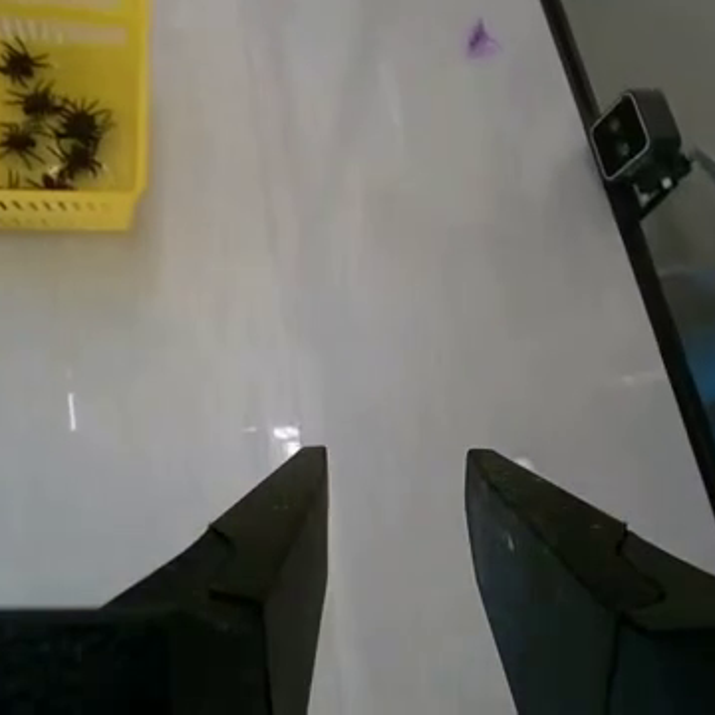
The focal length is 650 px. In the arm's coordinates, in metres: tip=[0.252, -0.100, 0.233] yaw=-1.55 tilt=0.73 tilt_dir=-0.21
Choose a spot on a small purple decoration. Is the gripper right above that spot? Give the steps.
Small purple decoration: pixel (483, 46)
Spot straight below the gripper: (273, 561)
Error right in the picture ≈ 0.136 m
Error up in the picture ≈ 0.353 m
Picture right, in the arm's axes = (cos(yaw), sin(yaw)) = (cos(-1.55), sin(-1.55)) = (0.021, -1.000)
Picture up, in the arm's axes = (-sin(yaw), cos(yaw)) = (1.000, 0.021)
Move = error right · picture right + error up · picture up = 0.136 · (0.021, -1.000) + 0.353 · (1.000, 0.021) = (0.356, -0.129) m
Goal = tip + move = (0.252, -0.100) + (0.356, -0.129) = (0.608, -0.229) m
Length of the move = √(0.356² + (-0.129)²) = 0.379 m
Lined up (within 0.02 m)? 0.379 ≥ 0.02, so no
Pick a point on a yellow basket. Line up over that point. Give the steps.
Yellow basket: pixel (78, 30)
Spot straight below the gripper: (273, 561)
Error right in the picture ≈ -0.131 m
Error up in the picture ≈ 0.301 m
Picture right, in the arm's axes = (cos(yaw), sin(yaw)) = (cos(-1.55), sin(-1.55)) = (0.021, -1.000)
Picture up, in the arm's axes = (-sin(yaw), cos(yaw)) = (1.000, 0.021)
Move = error right · picture right + error up · picture up = -0.131 · (0.021, -1.000) + 0.301 · (1.000, 0.021) = (0.298, 0.137) m
Goal = tip + move = (0.252, -0.100) + (0.298, 0.137) = (0.550, 0.037) m
Length of the move = √(0.298² + 0.137²) = 0.328 m
Lined up before the move (within 0.02 m)? 0.328 ≥ 0.02, so no
